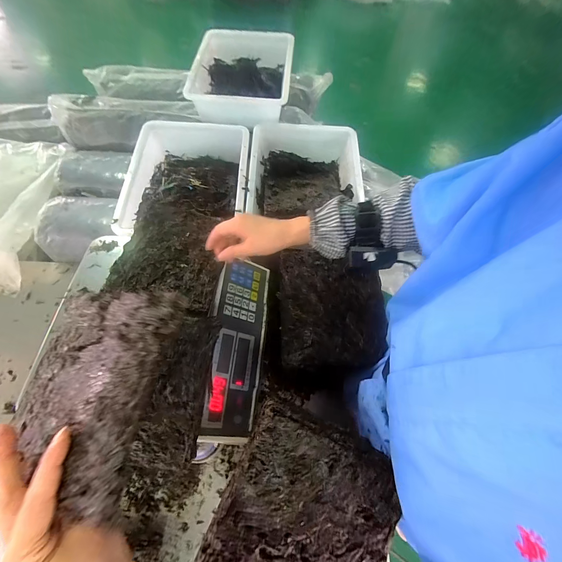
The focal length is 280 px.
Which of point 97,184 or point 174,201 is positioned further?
point 97,184

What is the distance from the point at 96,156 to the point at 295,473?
3.239 ft

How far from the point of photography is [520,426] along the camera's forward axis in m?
0.159

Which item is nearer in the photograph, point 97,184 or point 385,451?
point 385,451

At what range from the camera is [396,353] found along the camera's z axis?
0.288 m

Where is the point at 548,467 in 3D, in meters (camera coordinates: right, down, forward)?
(0.145, 0.101, 0.151)

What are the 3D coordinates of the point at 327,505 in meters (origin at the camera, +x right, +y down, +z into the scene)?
(0.051, 0.245, 0.304)

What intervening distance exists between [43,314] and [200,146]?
2.006ft

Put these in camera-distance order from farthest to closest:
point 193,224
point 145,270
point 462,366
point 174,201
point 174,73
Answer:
point 174,73 → point 174,201 → point 193,224 → point 145,270 → point 462,366

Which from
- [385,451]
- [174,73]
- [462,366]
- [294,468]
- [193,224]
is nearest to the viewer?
[462,366]

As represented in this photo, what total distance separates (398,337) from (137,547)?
0.570 meters

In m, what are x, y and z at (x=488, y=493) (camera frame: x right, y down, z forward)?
(0.139, 0.143, 0.187)

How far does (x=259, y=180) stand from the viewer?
0.721m

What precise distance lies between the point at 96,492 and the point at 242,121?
830 mm

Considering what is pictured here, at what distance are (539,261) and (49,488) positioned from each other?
0.382m

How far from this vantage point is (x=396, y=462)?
272 millimetres

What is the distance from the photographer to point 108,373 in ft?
0.779

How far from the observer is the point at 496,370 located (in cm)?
17.2

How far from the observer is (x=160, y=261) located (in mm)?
485

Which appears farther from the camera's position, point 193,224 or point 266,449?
point 193,224

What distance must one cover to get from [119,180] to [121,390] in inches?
30.07

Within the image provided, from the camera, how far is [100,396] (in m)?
0.230

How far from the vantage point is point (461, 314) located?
0.744 ft
